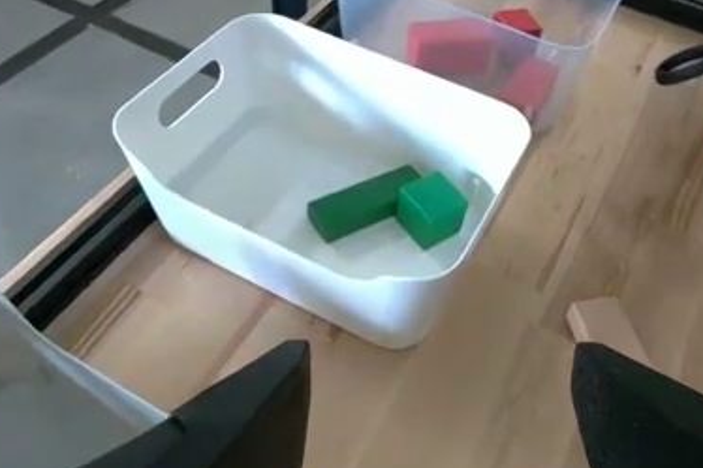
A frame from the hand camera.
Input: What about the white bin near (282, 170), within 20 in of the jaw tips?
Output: yes
